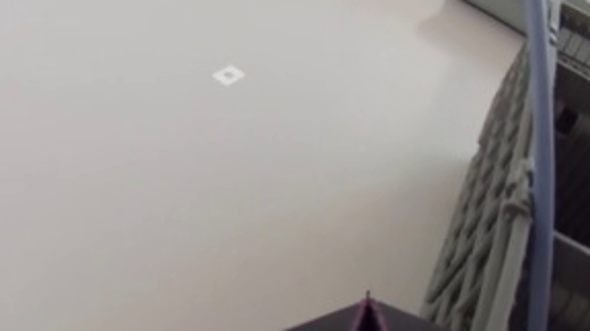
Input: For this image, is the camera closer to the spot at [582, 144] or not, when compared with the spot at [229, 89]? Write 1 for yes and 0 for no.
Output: 1
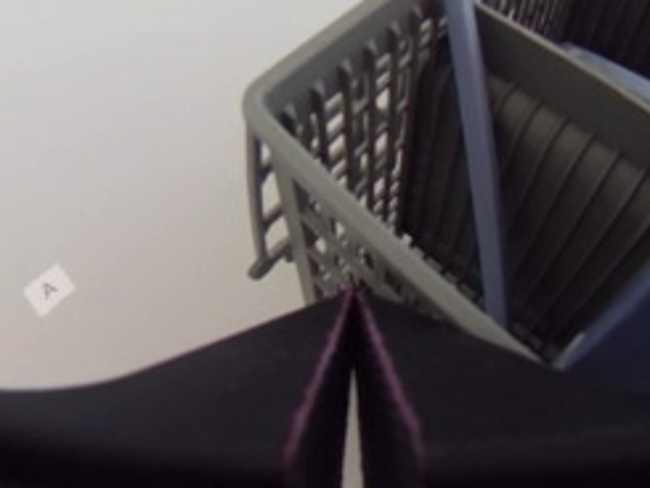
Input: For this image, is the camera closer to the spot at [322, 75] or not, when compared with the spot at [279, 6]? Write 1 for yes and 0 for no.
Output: 1
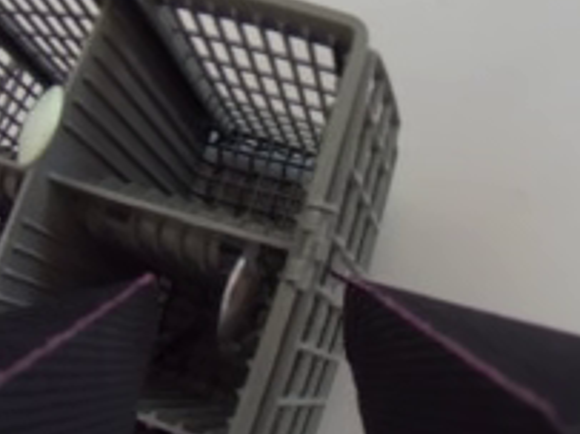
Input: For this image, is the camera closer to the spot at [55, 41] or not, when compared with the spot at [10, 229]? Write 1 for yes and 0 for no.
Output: 0
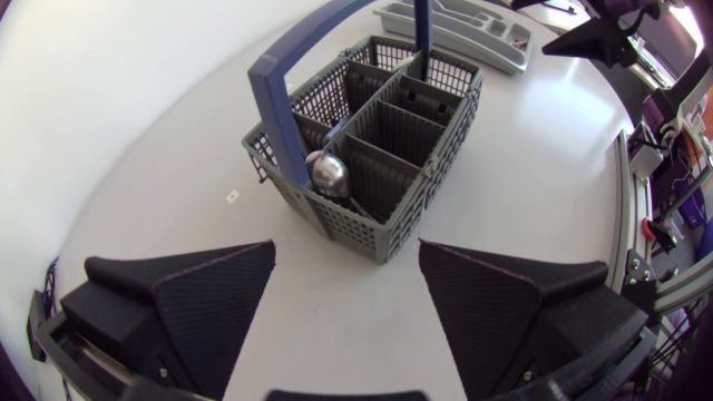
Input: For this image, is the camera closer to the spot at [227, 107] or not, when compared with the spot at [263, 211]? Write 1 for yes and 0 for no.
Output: 0
